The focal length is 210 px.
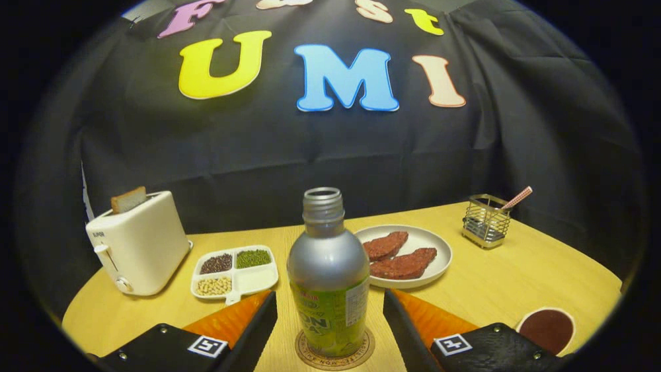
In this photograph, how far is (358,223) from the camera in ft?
1.730

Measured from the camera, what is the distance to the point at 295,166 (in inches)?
23.05

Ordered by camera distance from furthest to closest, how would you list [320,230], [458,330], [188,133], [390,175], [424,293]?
1. [390,175]
2. [188,133]
3. [424,293]
4. [320,230]
5. [458,330]

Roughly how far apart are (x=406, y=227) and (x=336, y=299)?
333 mm

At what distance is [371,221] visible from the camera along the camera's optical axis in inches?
21.52

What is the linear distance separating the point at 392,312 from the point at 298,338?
134mm

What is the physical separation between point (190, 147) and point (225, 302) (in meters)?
0.500

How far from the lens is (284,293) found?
263 mm

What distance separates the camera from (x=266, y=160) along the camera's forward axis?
1.856 ft

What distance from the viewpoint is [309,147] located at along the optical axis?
587mm

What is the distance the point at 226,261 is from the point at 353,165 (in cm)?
44.7

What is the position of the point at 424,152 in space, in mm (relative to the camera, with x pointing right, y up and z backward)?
(311, 132, -659)

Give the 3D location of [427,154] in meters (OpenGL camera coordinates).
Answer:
(0.328, 0.126, -0.662)

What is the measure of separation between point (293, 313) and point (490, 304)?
0.890ft

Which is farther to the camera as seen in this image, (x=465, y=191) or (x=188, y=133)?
(x=465, y=191)

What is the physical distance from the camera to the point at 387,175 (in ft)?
2.124

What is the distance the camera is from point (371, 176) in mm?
637

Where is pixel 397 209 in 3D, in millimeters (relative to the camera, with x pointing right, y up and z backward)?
(222, -87, -676)

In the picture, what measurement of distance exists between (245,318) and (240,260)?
0.925 feet

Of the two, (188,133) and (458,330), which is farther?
(188,133)

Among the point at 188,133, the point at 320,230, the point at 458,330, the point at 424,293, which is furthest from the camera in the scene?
the point at 188,133

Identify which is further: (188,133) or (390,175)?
(390,175)

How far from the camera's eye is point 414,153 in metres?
0.653
